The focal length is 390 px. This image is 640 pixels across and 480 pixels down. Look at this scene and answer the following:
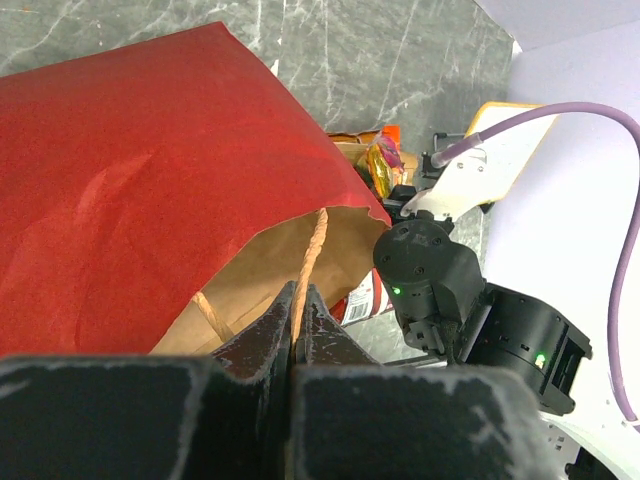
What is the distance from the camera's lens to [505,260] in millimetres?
908

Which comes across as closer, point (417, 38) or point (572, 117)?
point (417, 38)

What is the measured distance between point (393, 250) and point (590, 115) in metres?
0.755

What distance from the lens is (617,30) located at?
76.8cm

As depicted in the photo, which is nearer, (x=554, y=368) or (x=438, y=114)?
(x=554, y=368)

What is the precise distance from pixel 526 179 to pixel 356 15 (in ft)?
1.805

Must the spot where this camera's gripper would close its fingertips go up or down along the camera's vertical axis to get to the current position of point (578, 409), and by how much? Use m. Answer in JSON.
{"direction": "down", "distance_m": 0.106}

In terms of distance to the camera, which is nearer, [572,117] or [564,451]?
[564,451]

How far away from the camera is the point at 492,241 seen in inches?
36.84

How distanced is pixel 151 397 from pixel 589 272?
0.928 metres

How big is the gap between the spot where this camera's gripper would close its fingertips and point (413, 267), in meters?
0.141

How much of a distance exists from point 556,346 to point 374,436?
0.324 metres

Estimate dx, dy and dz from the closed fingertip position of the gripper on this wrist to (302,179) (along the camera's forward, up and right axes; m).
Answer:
(0.051, 0.051, -0.010)

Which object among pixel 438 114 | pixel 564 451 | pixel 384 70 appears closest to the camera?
pixel 564 451

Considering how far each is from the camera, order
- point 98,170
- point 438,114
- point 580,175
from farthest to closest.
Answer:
point 580,175, point 438,114, point 98,170

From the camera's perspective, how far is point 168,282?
167 millimetres

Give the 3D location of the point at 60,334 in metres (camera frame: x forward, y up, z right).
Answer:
(0.163, -0.039, -0.109)

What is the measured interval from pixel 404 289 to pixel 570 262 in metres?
0.695

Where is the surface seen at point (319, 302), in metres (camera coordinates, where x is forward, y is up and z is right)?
(0.120, -0.018, 0.000)

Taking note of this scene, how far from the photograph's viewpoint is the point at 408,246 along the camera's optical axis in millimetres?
286

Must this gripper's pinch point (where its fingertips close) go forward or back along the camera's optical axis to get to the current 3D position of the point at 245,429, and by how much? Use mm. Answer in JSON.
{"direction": "back", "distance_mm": 98}

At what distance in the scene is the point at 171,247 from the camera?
17.2 centimetres

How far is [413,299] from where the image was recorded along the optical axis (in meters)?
0.286

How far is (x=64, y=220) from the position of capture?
0.577 ft

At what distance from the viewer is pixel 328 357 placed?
0.261 feet

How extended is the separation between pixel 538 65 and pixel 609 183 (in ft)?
1.047

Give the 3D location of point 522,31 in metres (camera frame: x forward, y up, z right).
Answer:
(0.842, 0.460, 0.443)
